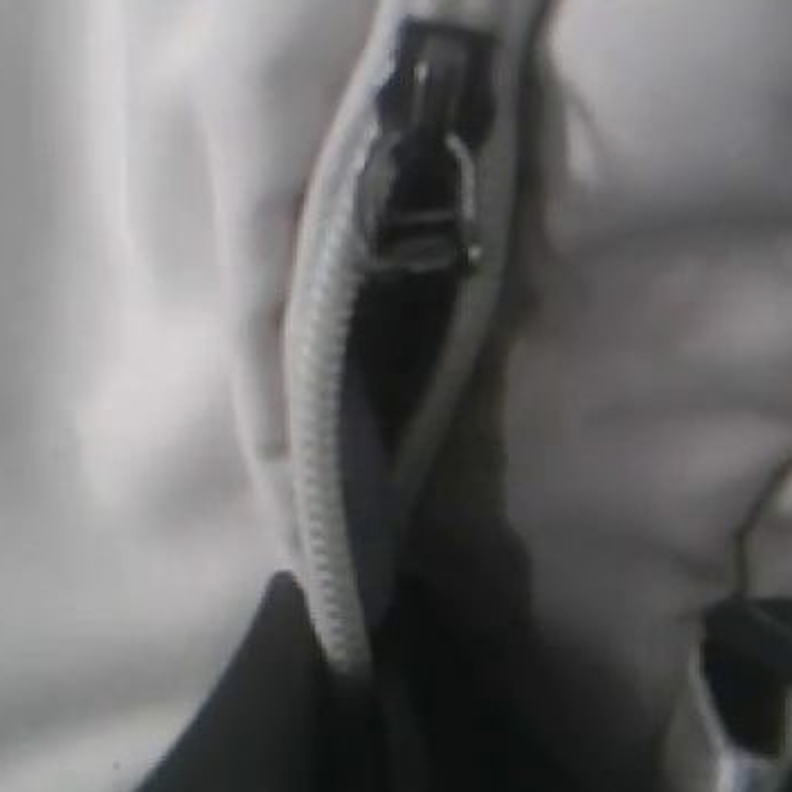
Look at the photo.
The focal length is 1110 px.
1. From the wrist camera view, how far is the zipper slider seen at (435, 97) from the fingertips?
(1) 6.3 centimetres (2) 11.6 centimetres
(1) 6.3 centimetres
